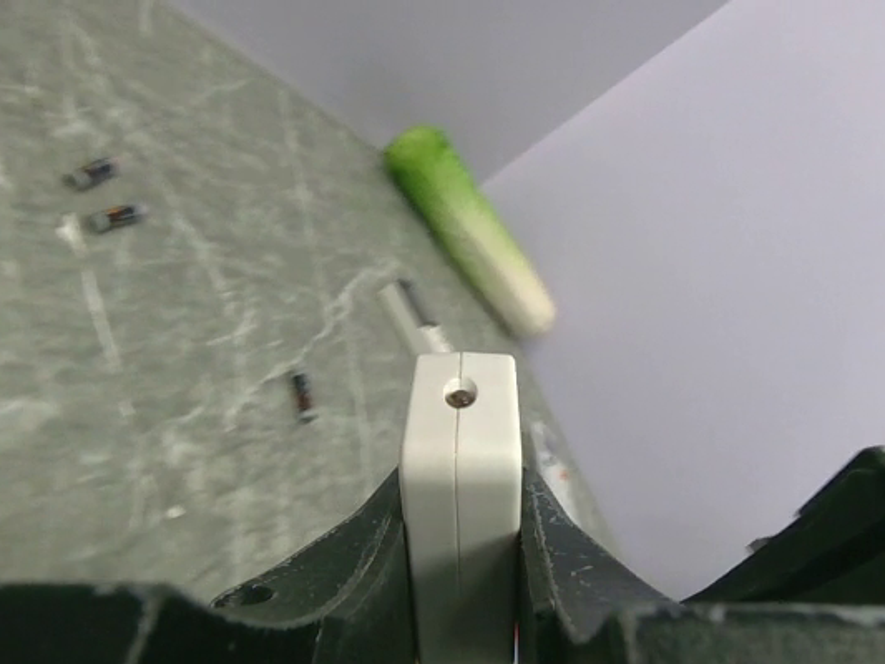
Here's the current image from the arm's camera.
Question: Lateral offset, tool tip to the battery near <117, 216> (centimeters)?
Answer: left 21.4 centimeters

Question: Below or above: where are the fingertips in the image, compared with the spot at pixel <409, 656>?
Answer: above

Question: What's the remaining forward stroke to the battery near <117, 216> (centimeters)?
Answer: 22.9 centimeters

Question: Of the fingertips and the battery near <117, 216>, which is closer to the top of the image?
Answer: the battery near <117, 216>

